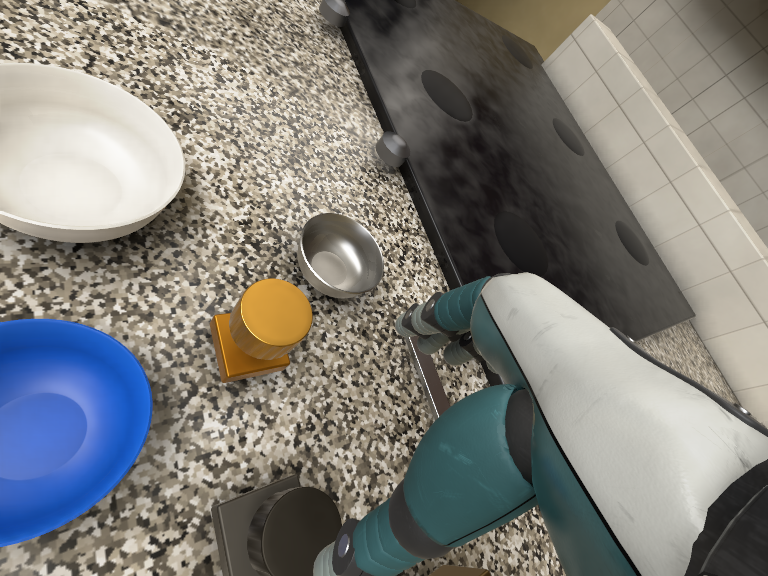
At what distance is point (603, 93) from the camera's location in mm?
1031

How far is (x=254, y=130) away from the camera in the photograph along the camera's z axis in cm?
44.1

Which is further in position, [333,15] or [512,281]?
[333,15]

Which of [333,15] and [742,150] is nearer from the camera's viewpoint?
[333,15]

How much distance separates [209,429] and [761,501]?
11.89 inches

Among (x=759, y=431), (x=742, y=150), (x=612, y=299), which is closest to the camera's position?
(x=759, y=431)

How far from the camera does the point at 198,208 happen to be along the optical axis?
360 millimetres

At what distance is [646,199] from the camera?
3.192ft

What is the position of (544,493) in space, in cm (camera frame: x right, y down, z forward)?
(3.2, 4.1, 7.8)

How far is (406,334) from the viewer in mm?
215

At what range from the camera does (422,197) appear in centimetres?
53.0

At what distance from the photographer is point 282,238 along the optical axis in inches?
15.59

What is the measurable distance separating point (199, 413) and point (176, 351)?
0.163ft

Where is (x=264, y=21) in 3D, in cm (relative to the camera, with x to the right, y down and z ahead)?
(-16.5, -36.8, 54.3)

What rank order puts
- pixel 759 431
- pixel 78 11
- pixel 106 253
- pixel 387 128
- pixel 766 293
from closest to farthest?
pixel 759 431
pixel 106 253
pixel 78 11
pixel 387 128
pixel 766 293

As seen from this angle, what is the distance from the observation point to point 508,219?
624mm

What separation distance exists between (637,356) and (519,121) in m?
0.881

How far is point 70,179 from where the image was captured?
30.3cm

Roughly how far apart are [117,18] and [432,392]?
504mm

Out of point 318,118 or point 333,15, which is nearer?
point 318,118

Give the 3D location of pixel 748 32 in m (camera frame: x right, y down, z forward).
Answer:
(1.402, -0.983, 1.512)

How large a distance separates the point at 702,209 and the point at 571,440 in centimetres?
108.4

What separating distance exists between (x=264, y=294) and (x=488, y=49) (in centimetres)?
96.3
